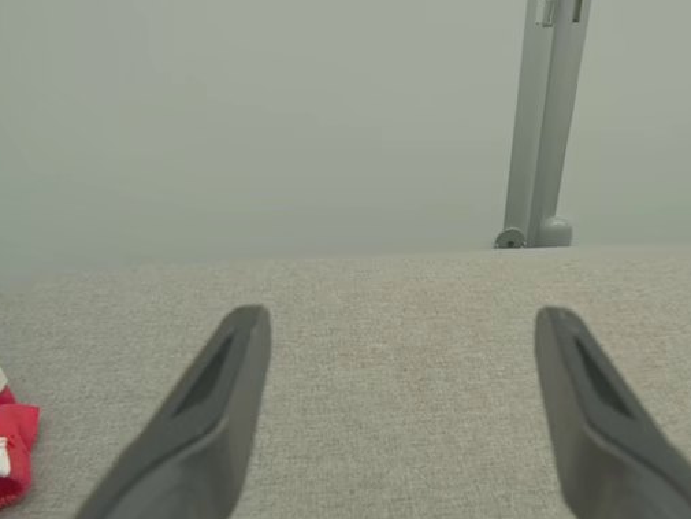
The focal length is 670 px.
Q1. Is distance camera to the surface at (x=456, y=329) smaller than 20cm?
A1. No

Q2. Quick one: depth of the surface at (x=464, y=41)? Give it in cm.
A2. 68.1

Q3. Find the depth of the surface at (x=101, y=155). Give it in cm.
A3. 71.8

